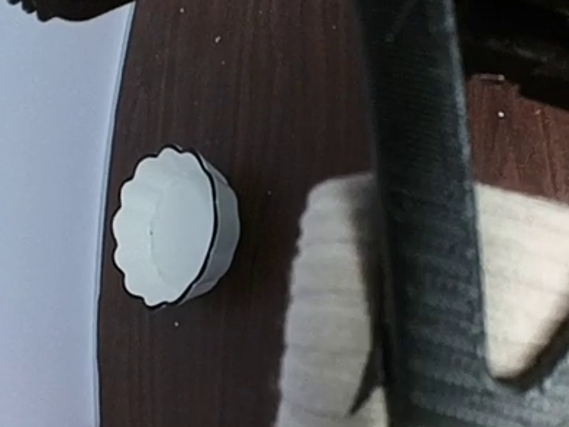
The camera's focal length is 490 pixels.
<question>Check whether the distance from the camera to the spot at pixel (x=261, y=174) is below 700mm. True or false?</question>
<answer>True</answer>
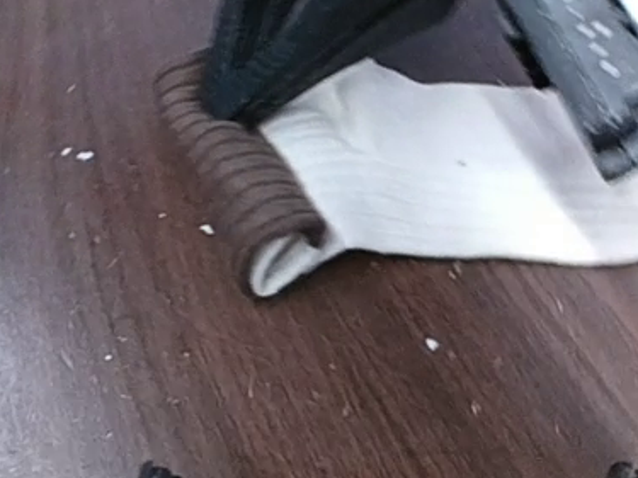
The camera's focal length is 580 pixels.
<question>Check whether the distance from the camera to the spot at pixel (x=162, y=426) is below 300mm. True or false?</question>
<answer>True</answer>
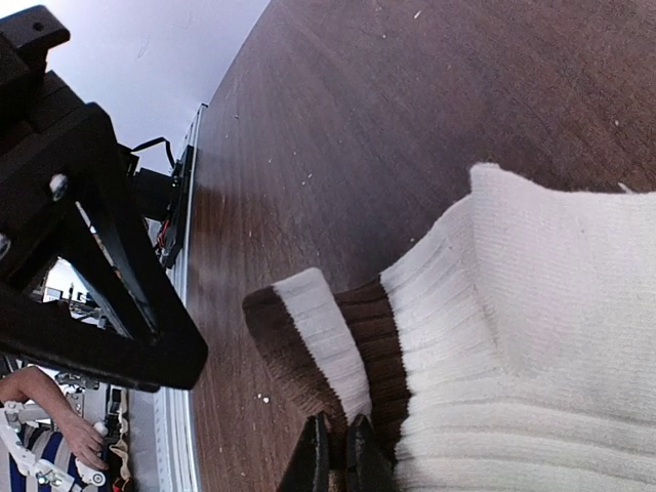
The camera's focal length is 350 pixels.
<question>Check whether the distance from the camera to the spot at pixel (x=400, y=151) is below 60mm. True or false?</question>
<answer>False</answer>
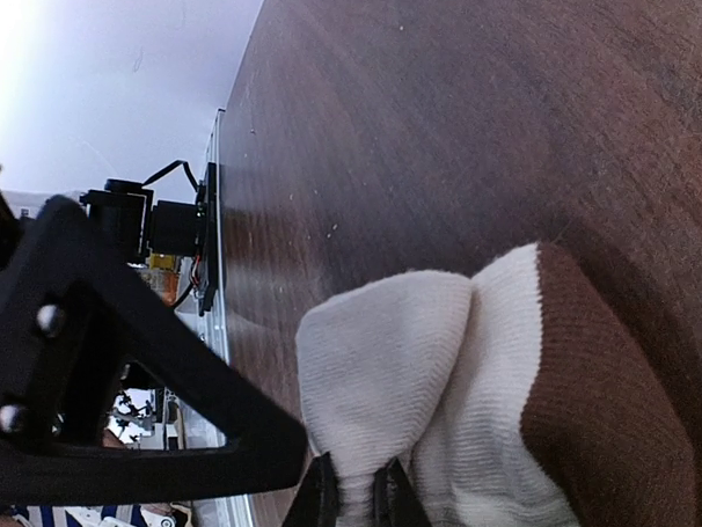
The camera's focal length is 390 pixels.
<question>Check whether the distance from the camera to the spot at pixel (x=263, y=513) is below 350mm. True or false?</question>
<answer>True</answer>
